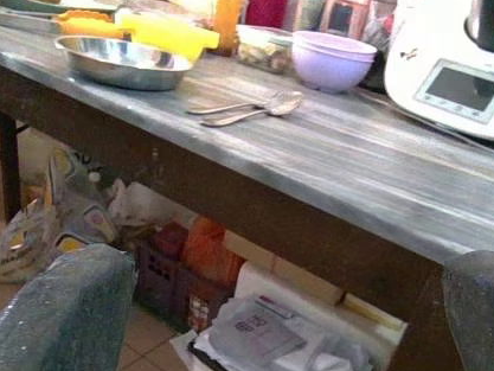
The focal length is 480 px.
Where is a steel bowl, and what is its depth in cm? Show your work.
Location: (147, 74)
Opposite edges: (68, 55), (184, 73)
Apparent span = sqrt((184 - 68)^2 + (73 - 55)^2) = 117 px
True span: about 12.5 cm
Depth = focal length * true span / apparent span = 480 * 12.5 / 117 = 51.3 cm
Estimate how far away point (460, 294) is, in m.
0.096
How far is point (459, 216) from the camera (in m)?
0.415
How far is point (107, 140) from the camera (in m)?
0.571
